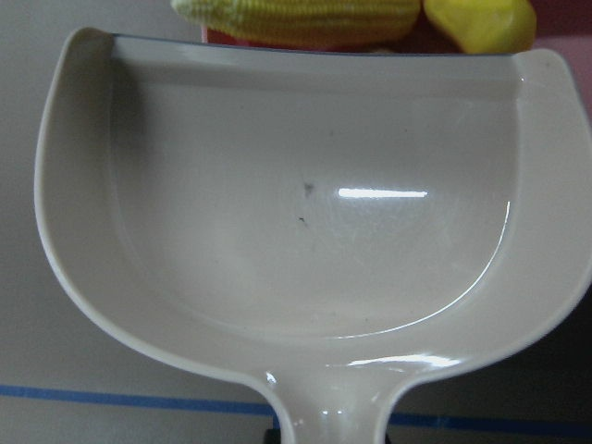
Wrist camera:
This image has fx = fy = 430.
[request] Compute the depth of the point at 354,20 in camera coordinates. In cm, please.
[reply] Somewhere near 29.5 cm.
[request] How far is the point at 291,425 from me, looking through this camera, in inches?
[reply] Estimated at 5.7 in.
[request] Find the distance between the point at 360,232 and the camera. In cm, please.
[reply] Around 21.6 cm.
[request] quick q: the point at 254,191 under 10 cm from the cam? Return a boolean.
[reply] False
